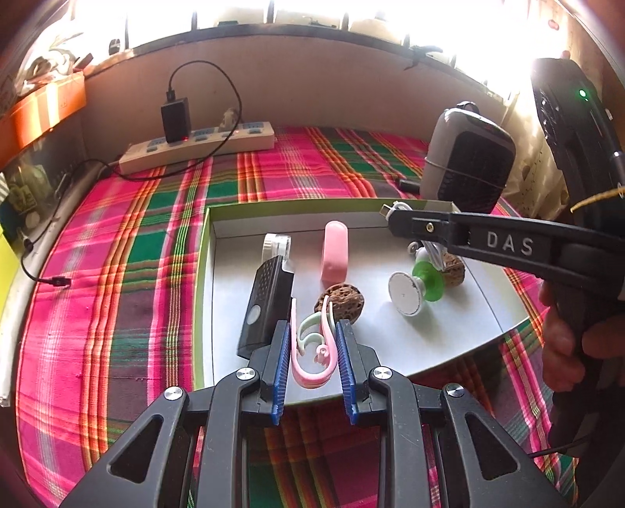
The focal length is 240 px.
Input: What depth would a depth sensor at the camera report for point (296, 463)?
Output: about 100 mm
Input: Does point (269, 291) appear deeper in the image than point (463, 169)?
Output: no
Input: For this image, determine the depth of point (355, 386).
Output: about 73 mm
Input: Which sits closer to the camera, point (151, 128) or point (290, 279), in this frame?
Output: point (290, 279)
